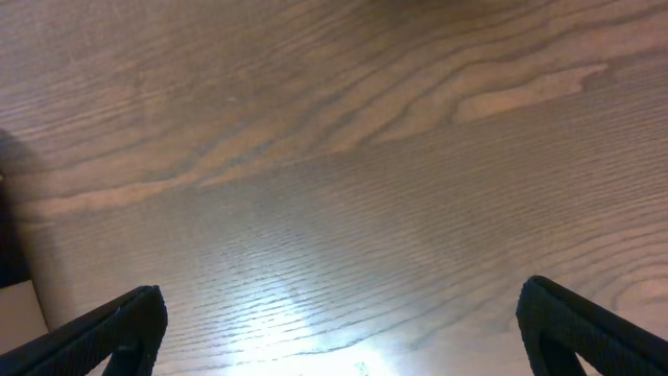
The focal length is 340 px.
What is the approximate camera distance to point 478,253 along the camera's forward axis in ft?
0.923

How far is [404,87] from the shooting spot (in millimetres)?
277

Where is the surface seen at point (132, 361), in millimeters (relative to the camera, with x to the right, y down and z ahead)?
(-49, 43, 82)

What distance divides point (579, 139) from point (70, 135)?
0.434 meters

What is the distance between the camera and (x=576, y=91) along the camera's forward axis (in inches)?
10.52

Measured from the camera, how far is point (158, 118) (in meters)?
0.293

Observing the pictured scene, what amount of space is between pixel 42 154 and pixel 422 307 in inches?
14.33

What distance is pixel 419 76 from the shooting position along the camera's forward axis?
275 millimetres

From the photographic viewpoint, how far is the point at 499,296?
28.2 centimetres

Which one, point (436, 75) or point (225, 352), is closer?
point (436, 75)

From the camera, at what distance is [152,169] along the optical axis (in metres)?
0.297

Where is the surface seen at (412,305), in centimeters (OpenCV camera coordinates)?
(7.0, 10.2, 28.8)

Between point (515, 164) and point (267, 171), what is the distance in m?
0.205

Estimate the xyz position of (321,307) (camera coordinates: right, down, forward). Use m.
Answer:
(-0.008, 0.105, 0.294)

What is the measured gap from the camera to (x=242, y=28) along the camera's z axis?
0.928ft

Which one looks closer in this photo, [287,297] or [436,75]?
[436,75]

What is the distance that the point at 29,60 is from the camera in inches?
11.72

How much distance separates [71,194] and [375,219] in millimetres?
274

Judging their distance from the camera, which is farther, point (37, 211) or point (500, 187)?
point (37, 211)

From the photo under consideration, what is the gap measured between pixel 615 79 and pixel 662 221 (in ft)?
0.393

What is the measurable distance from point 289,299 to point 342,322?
50 mm
